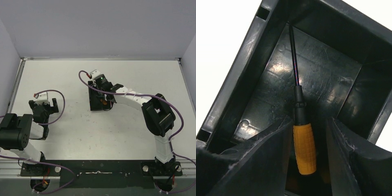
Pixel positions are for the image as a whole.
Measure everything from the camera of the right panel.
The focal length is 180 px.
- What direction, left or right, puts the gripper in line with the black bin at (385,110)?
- right
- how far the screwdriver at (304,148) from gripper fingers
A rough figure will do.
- 4 cm
